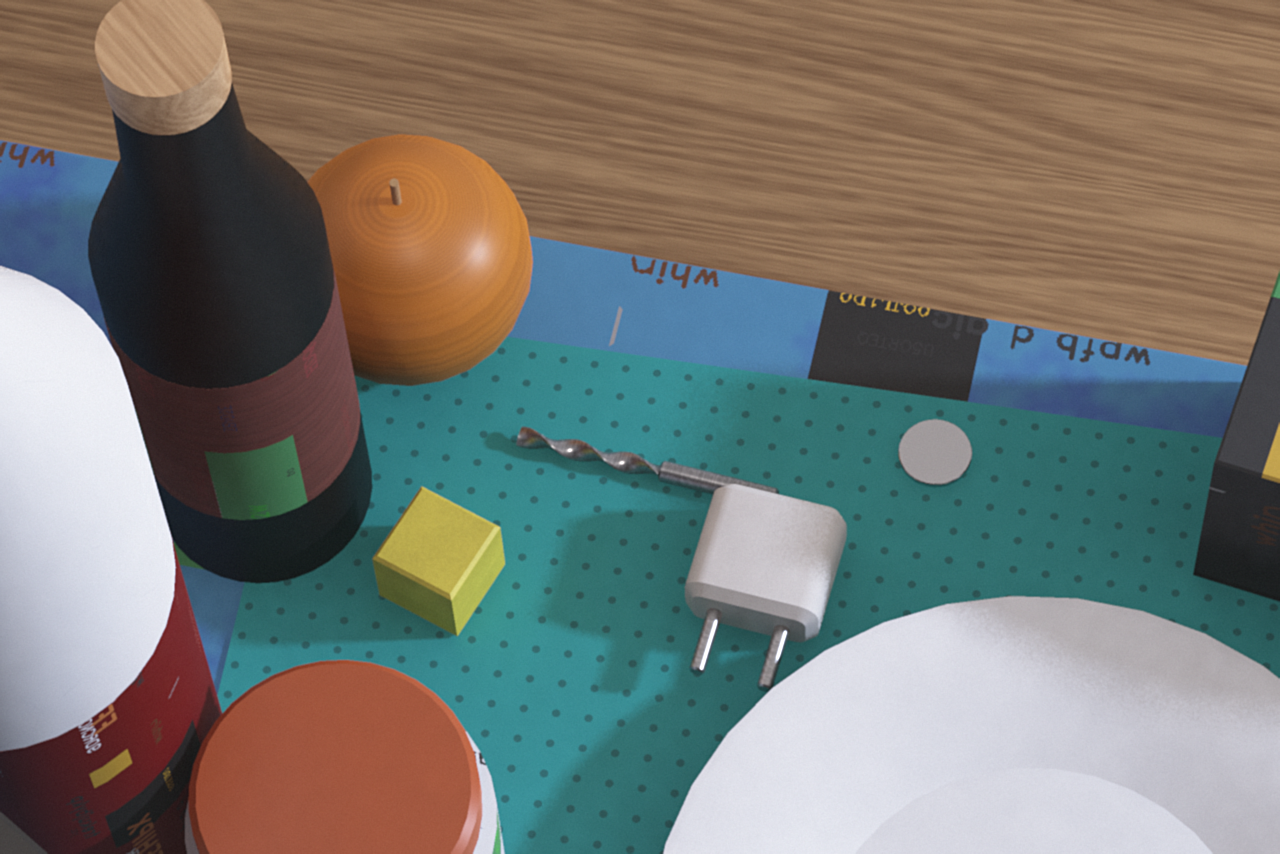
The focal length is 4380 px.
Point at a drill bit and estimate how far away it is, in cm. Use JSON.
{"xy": [635, 463], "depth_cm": 121.8}
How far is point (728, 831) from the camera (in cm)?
115.5
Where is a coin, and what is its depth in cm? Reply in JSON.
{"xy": [935, 453], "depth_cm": 121.9}
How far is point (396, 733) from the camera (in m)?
1.08
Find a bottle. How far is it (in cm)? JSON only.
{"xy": [223, 309], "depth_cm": 108.0}
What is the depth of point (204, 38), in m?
1.02
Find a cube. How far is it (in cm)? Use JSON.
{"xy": [439, 561], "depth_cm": 118.3}
